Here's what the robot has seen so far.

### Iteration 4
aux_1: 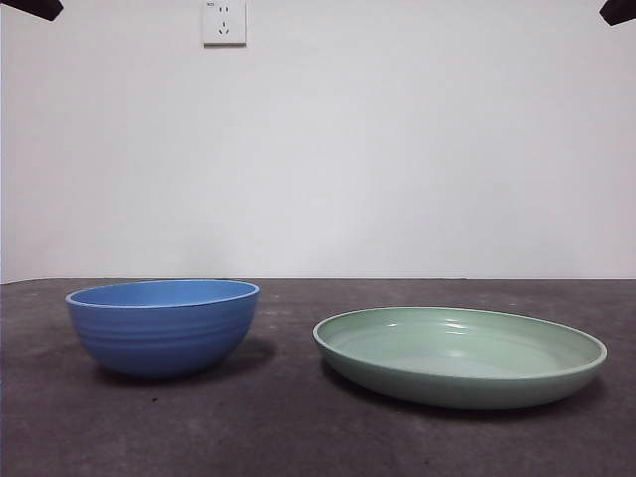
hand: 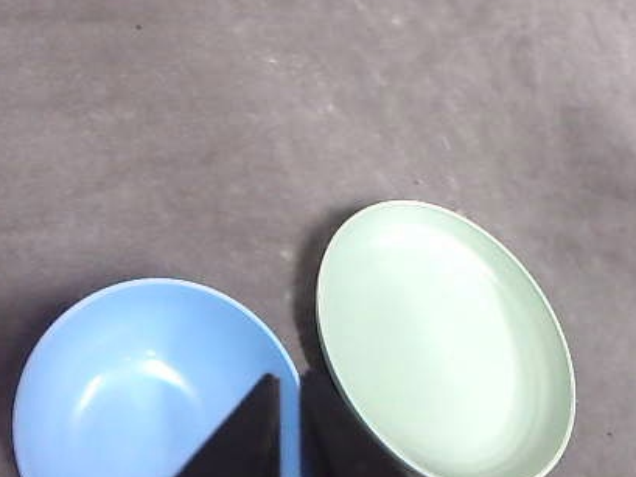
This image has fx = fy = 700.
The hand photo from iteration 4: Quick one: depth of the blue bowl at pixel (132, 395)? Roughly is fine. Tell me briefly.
The z-distance from the camera to the blue bowl at pixel (132, 395) is 363 mm.


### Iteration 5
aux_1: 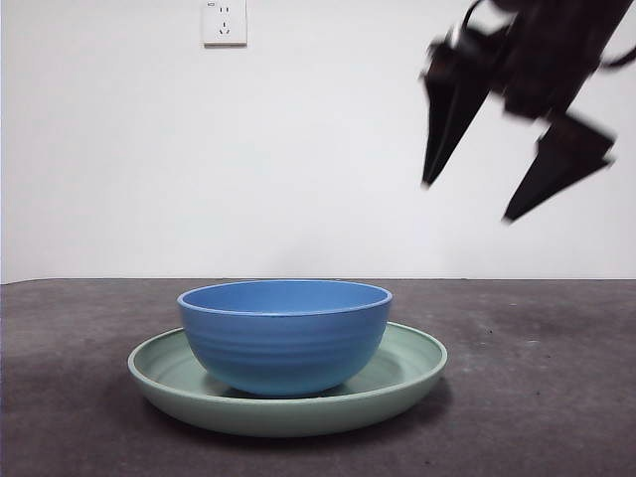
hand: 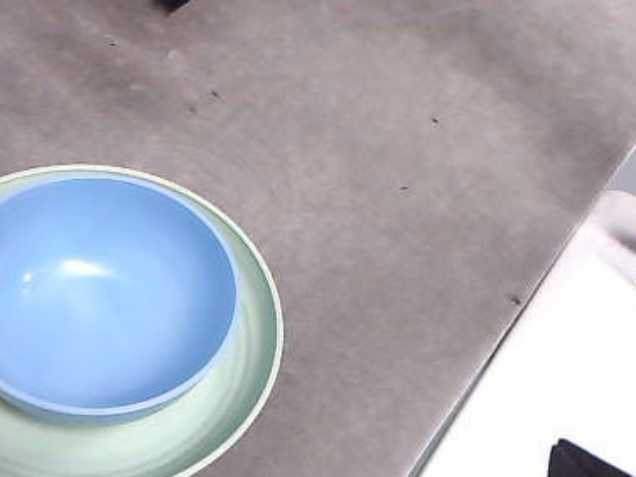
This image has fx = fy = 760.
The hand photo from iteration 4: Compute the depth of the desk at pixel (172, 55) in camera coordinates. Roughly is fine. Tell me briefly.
The desk at pixel (172, 55) sits 504 mm from the camera.

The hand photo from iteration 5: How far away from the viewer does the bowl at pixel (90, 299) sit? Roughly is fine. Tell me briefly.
From the lens, the bowl at pixel (90, 299) is about 407 mm away.

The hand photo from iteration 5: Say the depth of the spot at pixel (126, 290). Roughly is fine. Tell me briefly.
The camera is separated from the spot at pixel (126, 290) by 415 mm.

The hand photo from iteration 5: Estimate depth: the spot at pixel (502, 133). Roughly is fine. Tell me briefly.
The distance from the camera to the spot at pixel (502, 133) is 593 mm.

